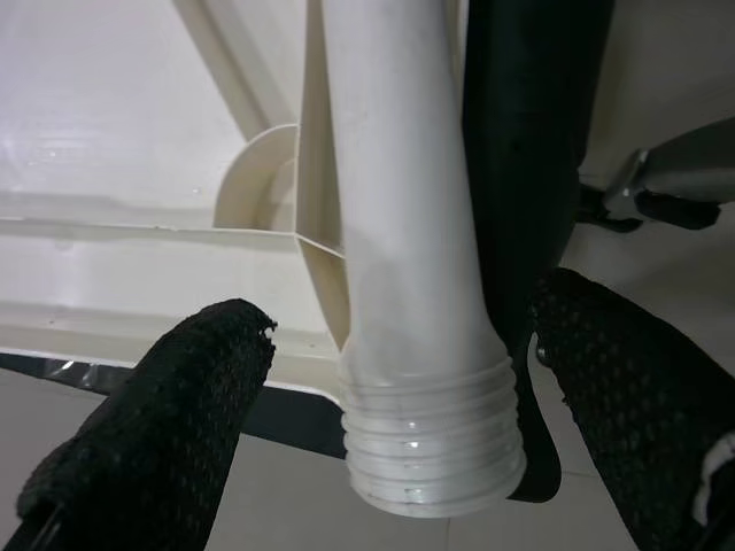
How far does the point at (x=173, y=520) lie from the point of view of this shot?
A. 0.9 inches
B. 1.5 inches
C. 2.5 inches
C
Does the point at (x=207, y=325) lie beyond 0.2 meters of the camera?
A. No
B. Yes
A
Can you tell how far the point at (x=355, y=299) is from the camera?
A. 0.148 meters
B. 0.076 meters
A
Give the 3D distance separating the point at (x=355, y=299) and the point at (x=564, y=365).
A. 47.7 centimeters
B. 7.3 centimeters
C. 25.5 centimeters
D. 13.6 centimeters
B
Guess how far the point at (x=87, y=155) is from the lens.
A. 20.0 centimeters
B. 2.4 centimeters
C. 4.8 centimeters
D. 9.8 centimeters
A
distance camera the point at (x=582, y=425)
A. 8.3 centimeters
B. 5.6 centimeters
A
